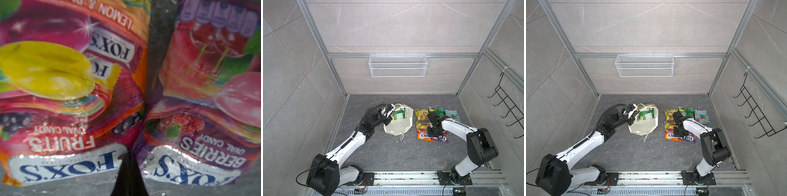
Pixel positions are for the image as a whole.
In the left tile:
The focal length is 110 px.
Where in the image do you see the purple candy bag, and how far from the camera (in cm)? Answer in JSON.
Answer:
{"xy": [218, 110], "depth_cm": 7.6}

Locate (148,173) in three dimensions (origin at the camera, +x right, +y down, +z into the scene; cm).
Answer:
(1.1, 4.5, 6.9)

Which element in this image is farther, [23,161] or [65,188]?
[65,188]

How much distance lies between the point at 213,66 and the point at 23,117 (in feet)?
0.397

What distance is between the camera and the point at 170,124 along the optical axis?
8.0cm

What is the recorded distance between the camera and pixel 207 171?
0.090 meters

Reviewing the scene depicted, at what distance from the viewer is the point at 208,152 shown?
8.4 cm

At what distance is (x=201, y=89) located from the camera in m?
0.072

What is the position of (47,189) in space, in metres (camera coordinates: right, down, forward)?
(-0.103, 0.106, 0.135)

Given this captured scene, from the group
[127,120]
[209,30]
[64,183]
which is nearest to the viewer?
[209,30]

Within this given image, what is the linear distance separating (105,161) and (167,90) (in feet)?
0.240

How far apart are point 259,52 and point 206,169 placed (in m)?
0.084

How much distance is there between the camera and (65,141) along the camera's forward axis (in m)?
0.076

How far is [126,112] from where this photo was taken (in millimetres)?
78

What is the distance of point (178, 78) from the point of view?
0.070 metres

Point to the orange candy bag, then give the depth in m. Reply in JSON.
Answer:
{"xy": [56, 119], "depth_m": 0.070}

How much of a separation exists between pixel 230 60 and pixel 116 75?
67 millimetres

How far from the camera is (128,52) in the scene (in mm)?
65

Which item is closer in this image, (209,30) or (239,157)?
(209,30)
